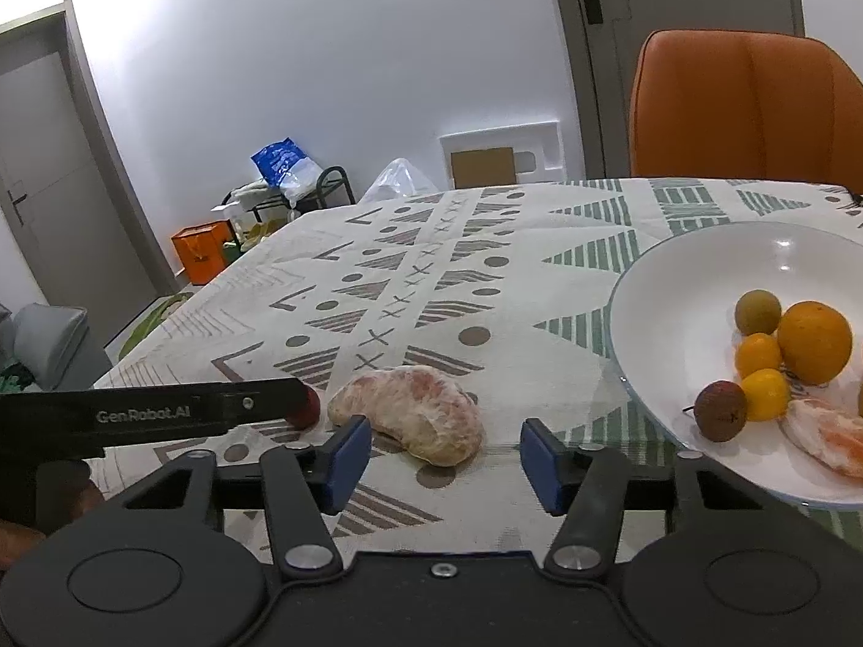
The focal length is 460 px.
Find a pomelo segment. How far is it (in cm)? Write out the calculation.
Location: (410, 411)
Opposite edges: (397, 444), (429, 366)
Apparent size = √((429 - 397)² + (444 - 366)²) = 84 px
Actual size ≈ 4.3 cm
Distance = focal length × actual size / apparent size = 460 × 4.3 / 84 = 23.5 cm
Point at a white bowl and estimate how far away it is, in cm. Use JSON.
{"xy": [664, 304], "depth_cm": 22.8}
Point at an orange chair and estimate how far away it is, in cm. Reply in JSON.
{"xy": [762, 109], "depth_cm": 53.2}
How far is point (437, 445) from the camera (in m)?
0.205
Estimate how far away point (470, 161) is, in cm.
165.3
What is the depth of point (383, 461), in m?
0.217
